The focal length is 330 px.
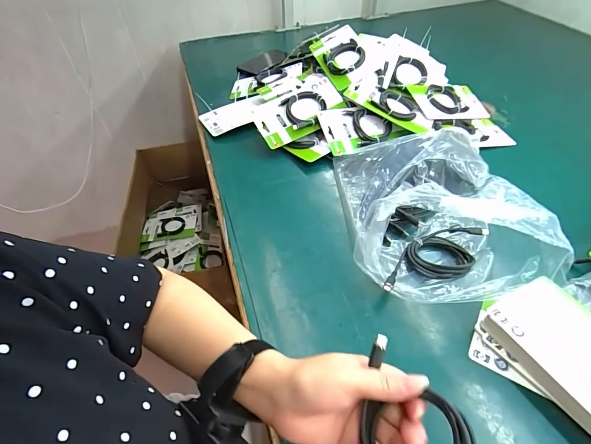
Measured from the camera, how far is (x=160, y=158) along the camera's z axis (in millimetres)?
1186

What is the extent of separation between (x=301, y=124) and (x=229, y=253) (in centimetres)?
29.5

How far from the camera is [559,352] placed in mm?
339

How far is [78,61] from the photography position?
3.380 feet

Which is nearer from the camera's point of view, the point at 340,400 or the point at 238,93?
the point at 340,400

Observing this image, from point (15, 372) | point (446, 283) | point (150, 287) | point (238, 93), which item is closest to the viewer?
point (15, 372)

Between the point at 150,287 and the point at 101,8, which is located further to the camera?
the point at 101,8

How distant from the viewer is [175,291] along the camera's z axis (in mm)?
358

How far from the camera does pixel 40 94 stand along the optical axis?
3.566 ft

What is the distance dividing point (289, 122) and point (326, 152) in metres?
0.096

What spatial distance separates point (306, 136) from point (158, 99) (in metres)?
0.763

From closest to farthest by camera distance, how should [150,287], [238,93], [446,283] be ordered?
[150,287] < [446,283] < [238,93]

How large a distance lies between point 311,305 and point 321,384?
0.164 m

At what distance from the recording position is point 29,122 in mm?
1120

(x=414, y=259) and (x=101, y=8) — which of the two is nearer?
(x=414, y=259)

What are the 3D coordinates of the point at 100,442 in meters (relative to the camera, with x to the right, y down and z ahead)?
(-0.119, 0.134, 0.201)

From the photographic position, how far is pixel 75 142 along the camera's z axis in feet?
3.738

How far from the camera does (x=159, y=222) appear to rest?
3.696 ft

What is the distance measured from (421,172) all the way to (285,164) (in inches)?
10.05

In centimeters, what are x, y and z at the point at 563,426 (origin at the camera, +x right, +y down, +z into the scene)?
(26.5, 20.2, 32.6)

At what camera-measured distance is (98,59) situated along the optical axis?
114.5 cm

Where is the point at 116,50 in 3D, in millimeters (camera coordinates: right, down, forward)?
(-598, -575, 1109)

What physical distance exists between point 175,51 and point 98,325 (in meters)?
1.016
